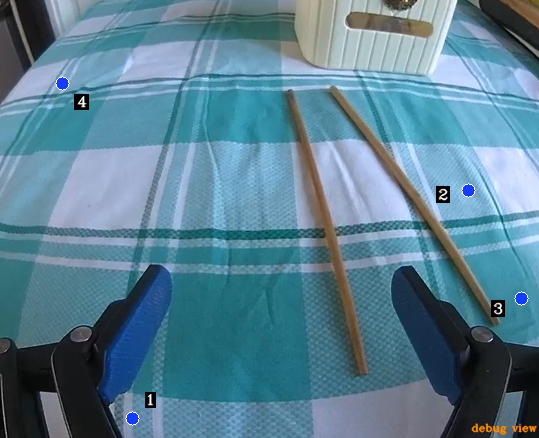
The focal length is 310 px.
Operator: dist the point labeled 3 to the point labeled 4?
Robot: Estimated: 482 mm.
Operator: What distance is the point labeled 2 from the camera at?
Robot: About 210 mm from the camera.
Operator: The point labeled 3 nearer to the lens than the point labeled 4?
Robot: yes
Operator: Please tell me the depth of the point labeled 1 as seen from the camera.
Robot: It's roughly 125 mm from the lens.
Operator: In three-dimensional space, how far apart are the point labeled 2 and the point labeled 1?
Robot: I'd say 268 mm.
